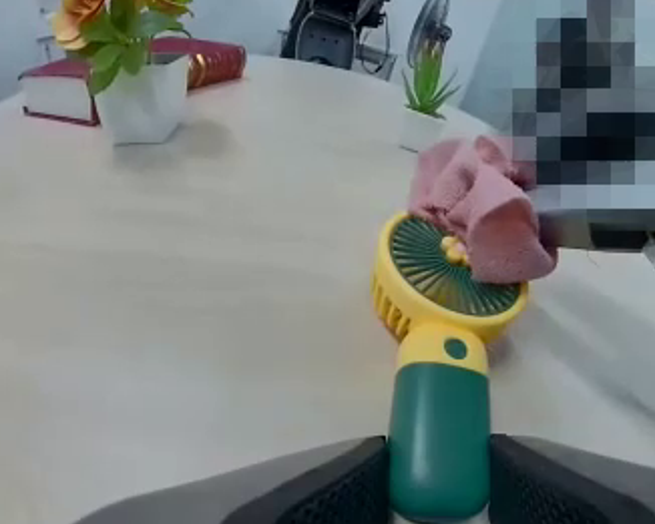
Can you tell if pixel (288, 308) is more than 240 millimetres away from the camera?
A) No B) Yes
A)
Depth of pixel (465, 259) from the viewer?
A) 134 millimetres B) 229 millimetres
A)
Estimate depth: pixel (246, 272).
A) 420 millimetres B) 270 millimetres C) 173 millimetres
C)
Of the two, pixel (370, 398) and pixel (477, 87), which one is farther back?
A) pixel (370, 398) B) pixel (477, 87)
B)
